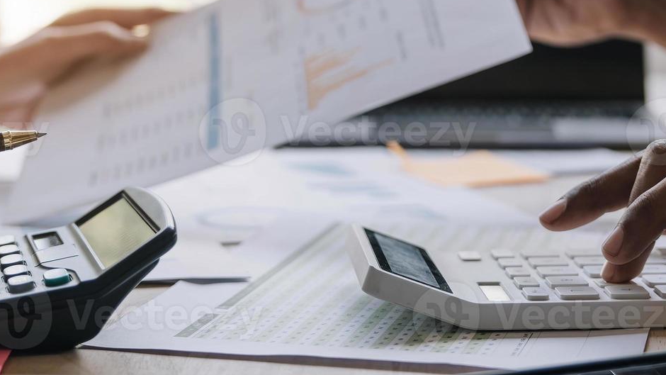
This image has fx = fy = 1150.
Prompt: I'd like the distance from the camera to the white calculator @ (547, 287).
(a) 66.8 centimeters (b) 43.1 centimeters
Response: b

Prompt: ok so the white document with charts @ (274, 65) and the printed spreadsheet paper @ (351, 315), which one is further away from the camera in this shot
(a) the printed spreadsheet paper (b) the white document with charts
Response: b

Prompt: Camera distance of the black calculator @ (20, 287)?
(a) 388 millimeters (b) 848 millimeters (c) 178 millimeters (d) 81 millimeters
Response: a

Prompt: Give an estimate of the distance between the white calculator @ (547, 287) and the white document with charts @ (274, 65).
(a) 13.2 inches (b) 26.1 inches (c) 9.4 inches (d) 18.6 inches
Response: c

